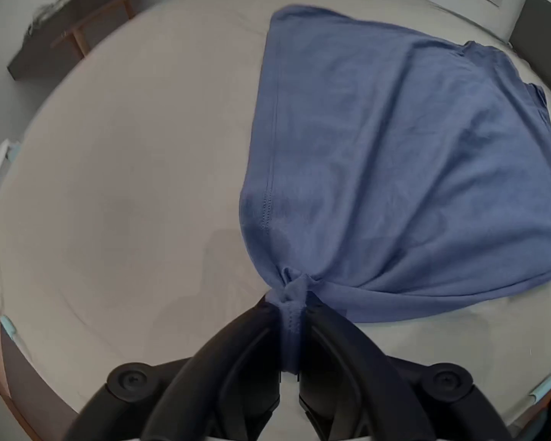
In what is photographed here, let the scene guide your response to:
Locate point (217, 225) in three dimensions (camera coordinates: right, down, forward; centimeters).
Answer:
(-3.9, 0.4, 14.6)

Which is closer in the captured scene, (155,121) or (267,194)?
(267,194)

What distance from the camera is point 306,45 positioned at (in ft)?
0.71

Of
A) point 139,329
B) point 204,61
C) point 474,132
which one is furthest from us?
point 204,61

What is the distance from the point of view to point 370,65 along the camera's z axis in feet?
0.65

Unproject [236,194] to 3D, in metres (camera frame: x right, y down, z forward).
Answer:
(-0.028, -0.018, 0.152)

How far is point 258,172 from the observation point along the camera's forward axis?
15.9cm

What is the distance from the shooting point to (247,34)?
0.815 ft

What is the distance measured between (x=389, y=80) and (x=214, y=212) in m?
0.23

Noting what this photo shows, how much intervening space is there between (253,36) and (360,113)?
8.75 inches

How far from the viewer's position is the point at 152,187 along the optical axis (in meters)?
0.16

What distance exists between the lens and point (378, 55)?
0.21 metres

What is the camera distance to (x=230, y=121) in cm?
17.7

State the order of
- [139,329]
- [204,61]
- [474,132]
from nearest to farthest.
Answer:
[139,329], [474,132], [204,61]

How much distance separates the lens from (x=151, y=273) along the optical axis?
13.8 centimetres

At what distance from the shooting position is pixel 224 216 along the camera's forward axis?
14.7cm

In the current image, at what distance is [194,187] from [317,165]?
0.10 meters

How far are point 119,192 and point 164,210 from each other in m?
0.06

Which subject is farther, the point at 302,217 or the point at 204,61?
the point at 204,61

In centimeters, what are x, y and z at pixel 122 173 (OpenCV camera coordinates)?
(-14.2, -4.0, 16.7)

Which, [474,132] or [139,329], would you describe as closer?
[139,329]

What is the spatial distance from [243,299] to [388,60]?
1.011ft

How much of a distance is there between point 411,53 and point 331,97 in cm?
19.4
